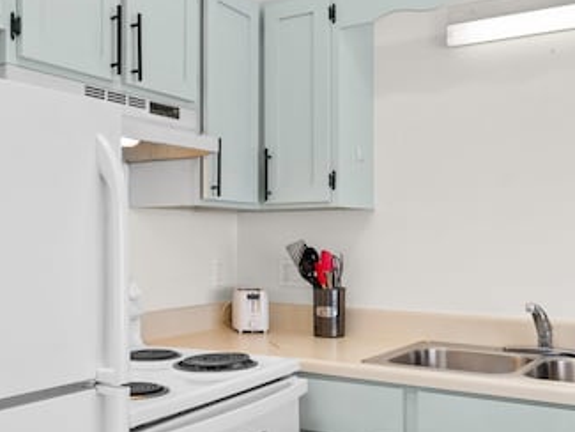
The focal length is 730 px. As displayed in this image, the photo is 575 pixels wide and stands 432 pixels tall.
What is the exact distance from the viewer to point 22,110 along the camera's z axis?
1.11m

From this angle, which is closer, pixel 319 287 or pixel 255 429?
pixel 255 429

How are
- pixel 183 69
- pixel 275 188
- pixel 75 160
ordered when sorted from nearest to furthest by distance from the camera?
pixel 75 160 < pixel 183 69 < pixel 275 188

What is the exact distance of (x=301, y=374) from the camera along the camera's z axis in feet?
7.36

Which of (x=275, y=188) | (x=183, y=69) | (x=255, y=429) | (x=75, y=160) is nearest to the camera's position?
(x=75, y=160)

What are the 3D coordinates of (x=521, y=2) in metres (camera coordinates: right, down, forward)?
(0.77, -0.71, 2.54)

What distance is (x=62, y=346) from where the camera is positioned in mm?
1164

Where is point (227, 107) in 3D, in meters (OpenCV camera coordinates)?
(-0.21, -0.37, 2.51)

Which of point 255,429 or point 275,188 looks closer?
point 255,429

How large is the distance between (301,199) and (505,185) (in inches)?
27.5

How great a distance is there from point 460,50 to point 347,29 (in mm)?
419

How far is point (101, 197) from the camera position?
125 cm

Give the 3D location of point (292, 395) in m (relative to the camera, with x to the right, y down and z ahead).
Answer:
(0.01, 0.50, 2.04)

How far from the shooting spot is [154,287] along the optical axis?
2593 millimetres

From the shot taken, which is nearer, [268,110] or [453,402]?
[453,402]

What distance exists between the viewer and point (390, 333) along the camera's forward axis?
2749mm

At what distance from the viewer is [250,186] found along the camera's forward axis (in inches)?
104

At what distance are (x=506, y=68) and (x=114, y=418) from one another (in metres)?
1.94

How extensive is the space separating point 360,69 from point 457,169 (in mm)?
504

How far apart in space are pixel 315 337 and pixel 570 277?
2.89ft

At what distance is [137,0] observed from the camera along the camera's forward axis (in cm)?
208

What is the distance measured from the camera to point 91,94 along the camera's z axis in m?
1.91

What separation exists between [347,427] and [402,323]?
0.66 meters
